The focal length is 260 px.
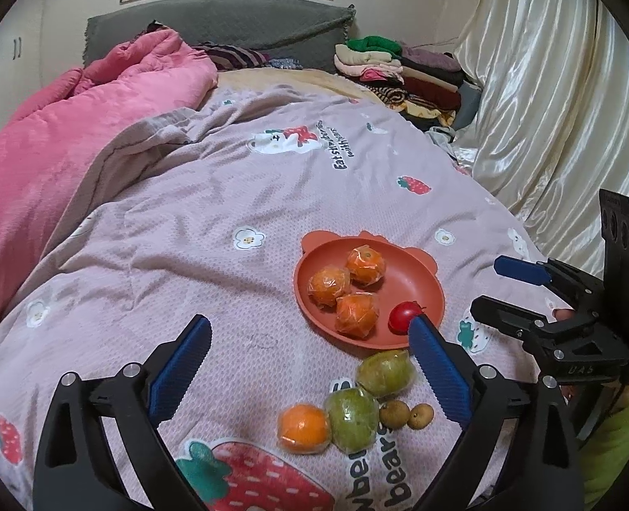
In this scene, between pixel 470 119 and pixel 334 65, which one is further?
pixel 334 65

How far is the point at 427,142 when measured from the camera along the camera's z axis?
2.203 feet

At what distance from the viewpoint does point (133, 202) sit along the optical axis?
0.832 ft

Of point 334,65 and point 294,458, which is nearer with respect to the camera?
point 294,458

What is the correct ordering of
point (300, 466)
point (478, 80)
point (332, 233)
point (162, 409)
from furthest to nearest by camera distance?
point (478, 80)
point (332, 233)
point (300, 466)
point (162, 409)

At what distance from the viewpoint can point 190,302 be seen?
0.213m

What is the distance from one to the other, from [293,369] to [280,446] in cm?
6.5

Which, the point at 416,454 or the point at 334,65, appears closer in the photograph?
the point at 416,454

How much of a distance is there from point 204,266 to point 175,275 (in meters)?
0.037

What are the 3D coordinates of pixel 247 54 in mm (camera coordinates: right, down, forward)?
(-412, -1253, 1190)

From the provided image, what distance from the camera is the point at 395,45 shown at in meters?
1.246

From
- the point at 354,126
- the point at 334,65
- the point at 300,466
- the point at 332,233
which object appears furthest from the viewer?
the point at 334,65

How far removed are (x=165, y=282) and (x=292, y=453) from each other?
0.192 m

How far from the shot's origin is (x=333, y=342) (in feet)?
0.715

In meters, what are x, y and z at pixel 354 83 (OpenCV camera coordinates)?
(0.277, -1.153, 1.414)

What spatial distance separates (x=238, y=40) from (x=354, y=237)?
6.207 feet

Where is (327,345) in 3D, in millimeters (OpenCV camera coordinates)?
(12, 79, 214)

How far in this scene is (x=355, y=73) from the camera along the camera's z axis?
136.5 cm

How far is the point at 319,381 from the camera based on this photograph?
19.3cm

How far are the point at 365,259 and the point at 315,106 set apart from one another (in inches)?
23.58

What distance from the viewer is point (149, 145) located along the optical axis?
0.972 ft

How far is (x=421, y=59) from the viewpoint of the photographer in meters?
1.291

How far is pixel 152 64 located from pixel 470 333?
1.503m
